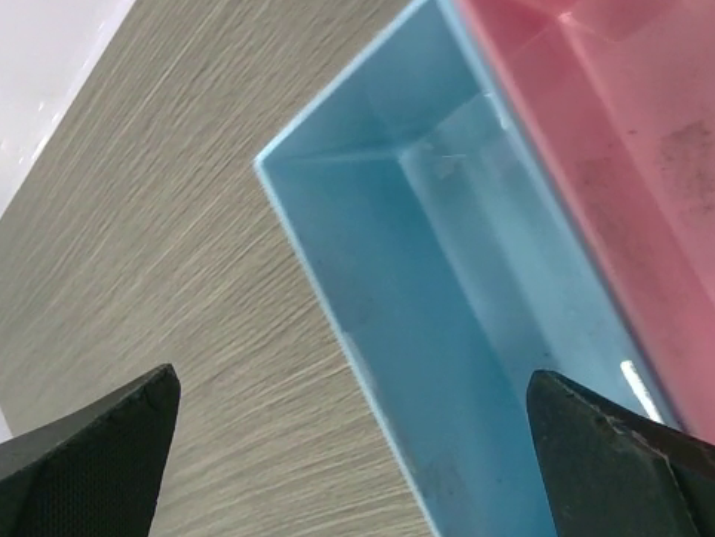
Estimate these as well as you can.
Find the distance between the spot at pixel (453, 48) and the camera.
16.1 centimetres.
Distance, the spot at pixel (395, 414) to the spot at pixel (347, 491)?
12.0 centimetres.
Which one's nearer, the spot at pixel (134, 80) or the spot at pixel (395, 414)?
The spot at pixel (395, 414).
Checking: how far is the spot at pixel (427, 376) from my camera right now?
18.9 centimetres.
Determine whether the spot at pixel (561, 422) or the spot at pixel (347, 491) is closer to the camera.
The spot at pixel (561, 422).
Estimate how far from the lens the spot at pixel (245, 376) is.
30.2 centimetres.
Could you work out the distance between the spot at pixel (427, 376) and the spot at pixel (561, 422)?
6.9 centimetres.
